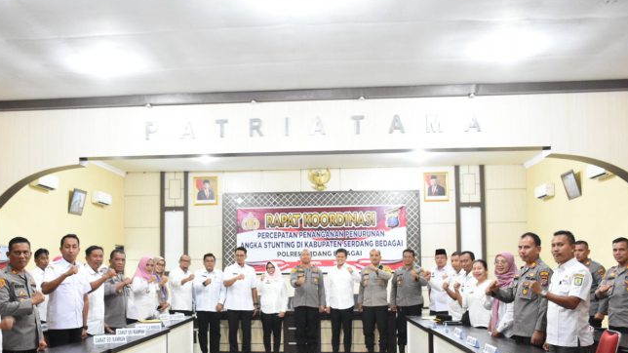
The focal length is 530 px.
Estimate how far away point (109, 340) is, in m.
4.000
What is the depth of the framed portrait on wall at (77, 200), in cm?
771.9
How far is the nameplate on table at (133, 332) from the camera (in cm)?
467.8
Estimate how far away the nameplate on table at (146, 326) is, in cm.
512.9
